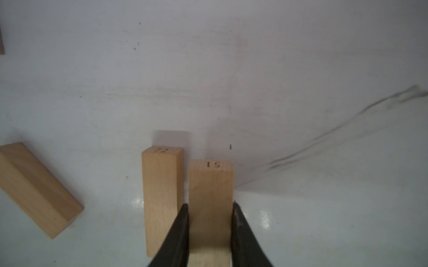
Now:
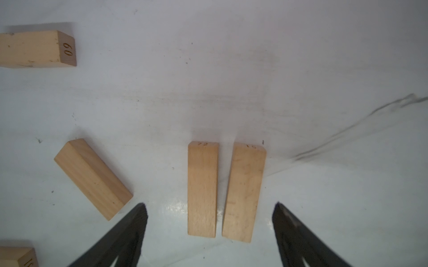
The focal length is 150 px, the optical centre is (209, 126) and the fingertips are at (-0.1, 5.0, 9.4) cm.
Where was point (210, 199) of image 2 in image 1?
[171, 216]
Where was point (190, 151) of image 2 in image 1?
[144, 160]
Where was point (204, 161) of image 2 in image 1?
[161, 172]
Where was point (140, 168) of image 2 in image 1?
[89, 176]
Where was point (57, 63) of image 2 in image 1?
out of view
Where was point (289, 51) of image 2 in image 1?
[260, 32]
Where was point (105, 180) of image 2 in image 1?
[45, 192]
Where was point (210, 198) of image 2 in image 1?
[171, 215]
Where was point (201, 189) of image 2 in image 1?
[160, 205]
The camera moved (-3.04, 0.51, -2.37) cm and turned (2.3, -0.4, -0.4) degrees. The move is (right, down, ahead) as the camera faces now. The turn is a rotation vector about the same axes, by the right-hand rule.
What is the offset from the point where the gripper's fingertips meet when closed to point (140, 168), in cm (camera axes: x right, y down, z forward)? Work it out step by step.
Match in image 1: (89, 176)
Lens distortion: small
With the camera's turn undone = (89, 176) rotated by (-2.3, 0.4, 0.4) degrees = (89, 182)
Shift in x = 89 - 140 = -51 px
Pixels from centre = 89 - 209 = -120 px
Depth = (focal length * move right - pixels from centre * move ahead) / shift = (150 * (-3.04) - (-120) * (-2.37)) / (-51) = (-456 - 284.4) / (-51) = -740.4 / (-51) = 14.5 cm
Right of the camera ≈ -6.7 cm
Down from the camera ≈ 3.8 cm
Offset = (right, down, depth) - fingertips = (-6.7, 3.8, 14.5) - (-0.1, 5.0, 9.4) = (-6.6, -1.2, 5.1) cm
If I closed now, would that point be between the fingertips? no
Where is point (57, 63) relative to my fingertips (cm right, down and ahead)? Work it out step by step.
Match in image 1: out of view, so can't triangulate
Estimated depth ≈ 13.0 cm
Right of the camera ≈ -13.2 cm
Down from the camera ≈ -5.2 cm
Offset = (right, down, depth) - fingertips = (-13.2, -5.2, 13.0) - (-0.1, 5.0, 9.4) = (-13.1, -10.2, 3.6) cm
If I closed now, would that point be between the fingertips? no
